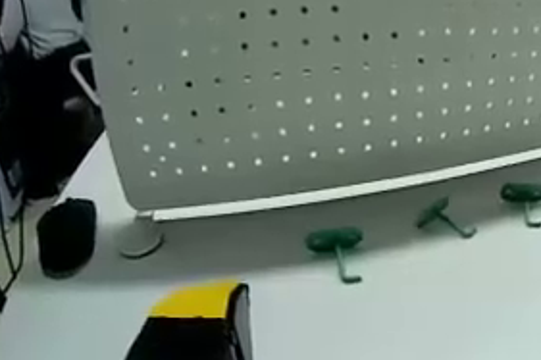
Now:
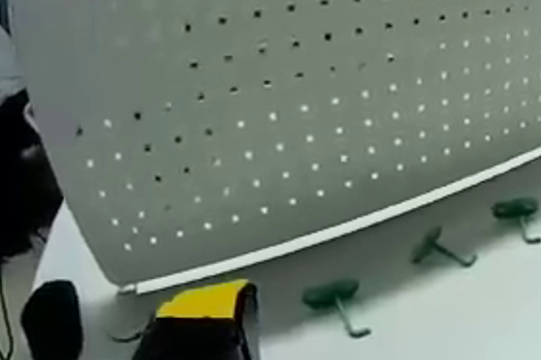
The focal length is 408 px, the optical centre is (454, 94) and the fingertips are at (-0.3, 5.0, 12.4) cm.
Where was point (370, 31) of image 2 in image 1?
[406, 9]
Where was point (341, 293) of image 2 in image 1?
[342, 242]
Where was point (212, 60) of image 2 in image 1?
[258, 15]
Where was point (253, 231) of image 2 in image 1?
[271, 179]
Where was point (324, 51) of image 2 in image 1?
[360, 20]
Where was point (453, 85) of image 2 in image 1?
[479, 69]
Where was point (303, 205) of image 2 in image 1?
[322, 159]
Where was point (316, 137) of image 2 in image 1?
[344, 98]
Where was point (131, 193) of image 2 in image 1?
[166, 124]
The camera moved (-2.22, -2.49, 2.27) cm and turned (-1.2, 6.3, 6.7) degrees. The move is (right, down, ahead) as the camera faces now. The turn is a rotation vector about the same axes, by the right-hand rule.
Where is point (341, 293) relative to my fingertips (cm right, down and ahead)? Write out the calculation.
In image 1: (342, 242)
Lens distortion: too large to triangulate
Estimated depth ≈ 27.1 cm
Right of the camera ≈ -8.5 cm
Down from the camera ≈ 14.9 cm
From the fingertips = (right, down, depth) − fingertips = (-8.5, 14.9, 27.1) − (-0.3, 5.0, 12.4) = (-8.2, 9.9, 14.7) cm
Is that point where the fingertips would close? no
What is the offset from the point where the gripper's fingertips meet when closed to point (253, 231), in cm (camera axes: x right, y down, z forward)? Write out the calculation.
In image 1: (271, 179)
Lens distortion: too large to triangulate
Estimated depth ≈ 29.9 cm
Right of the camera ≈ -16.9 cm
Down from the camera ≈ 11.5 cm
From the fingertips = (right, down, depth) − fingertips = (-16.9, 11.5, 29.9) − (-0.3, 5.0, 12.4) = (-16.6, 6.5, 17.5) cm
Is that point where the fingertips would close? no
